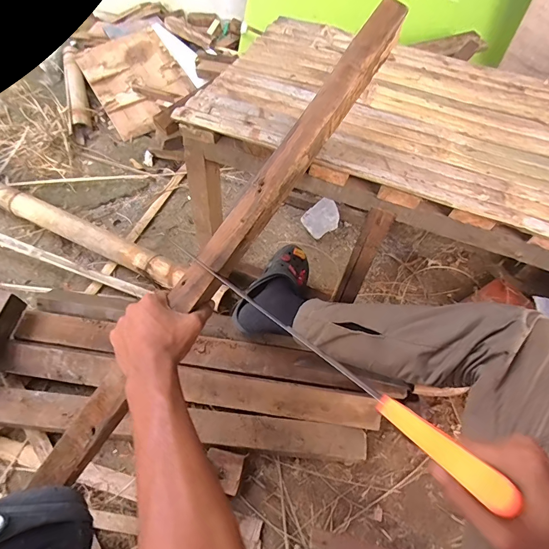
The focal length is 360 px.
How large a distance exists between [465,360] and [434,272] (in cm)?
51.4

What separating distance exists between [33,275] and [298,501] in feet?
2.61

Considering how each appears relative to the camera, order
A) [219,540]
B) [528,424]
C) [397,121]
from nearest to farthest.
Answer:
[219,540], [528,424], [397,121]

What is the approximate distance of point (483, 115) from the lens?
621 mm

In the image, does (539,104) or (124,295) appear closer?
(539,104)

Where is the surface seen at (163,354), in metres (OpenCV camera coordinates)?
(-0.118, 0.085, 0.381)

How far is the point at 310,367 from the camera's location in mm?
736

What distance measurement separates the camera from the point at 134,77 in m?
1.35

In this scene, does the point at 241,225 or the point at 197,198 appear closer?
the point at 241,225

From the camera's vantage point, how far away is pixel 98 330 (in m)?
0.74

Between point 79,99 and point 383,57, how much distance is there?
3.849ft

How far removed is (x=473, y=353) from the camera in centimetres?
50.6

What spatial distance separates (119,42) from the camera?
142.9cm

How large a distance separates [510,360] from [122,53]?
163.1cm

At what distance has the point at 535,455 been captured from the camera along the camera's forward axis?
0.27m

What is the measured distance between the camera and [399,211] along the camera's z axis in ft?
1.70

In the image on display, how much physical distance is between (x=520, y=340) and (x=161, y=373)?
1.461ft

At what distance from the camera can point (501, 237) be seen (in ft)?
1.61

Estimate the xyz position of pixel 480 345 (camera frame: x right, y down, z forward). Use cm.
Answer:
(28.8, 10.0, 50.0)

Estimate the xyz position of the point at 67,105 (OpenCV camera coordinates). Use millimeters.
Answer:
(-718, -588, 1241)

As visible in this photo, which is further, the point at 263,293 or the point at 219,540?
the point at 263,293

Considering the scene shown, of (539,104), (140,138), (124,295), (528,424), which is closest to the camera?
(528,424)

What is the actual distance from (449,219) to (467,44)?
3.229 ft
